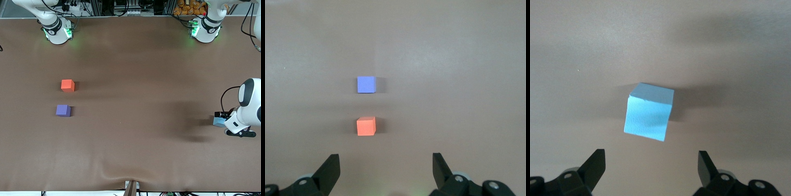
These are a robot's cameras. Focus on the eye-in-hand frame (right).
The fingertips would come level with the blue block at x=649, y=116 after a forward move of 5.2 cm.
